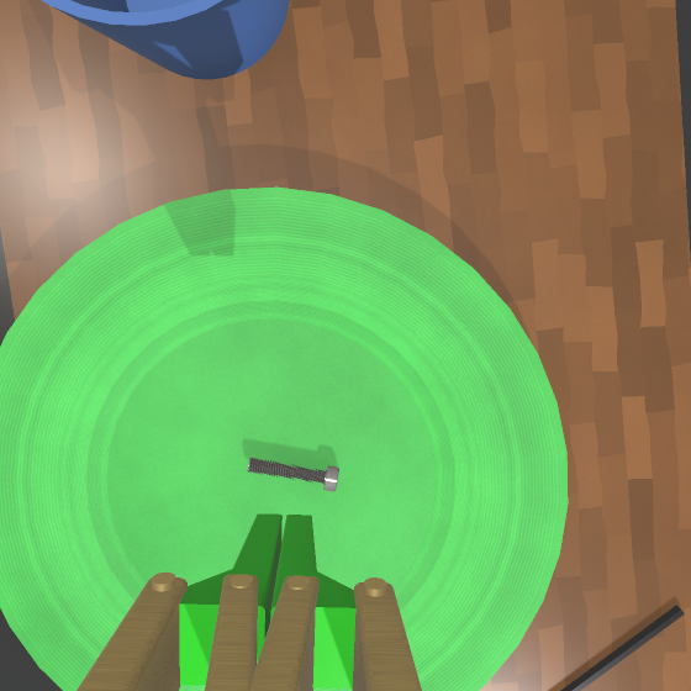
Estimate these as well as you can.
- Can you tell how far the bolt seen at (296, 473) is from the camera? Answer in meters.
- Around 0.241m.
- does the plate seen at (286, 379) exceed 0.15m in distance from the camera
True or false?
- True.
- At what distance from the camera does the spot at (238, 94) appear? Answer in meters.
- The depth is 0.238m.
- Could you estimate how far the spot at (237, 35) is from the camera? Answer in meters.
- Roughly 0.190m from the viewpoint.
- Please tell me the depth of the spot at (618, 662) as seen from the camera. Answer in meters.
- Maybe 0.254m.
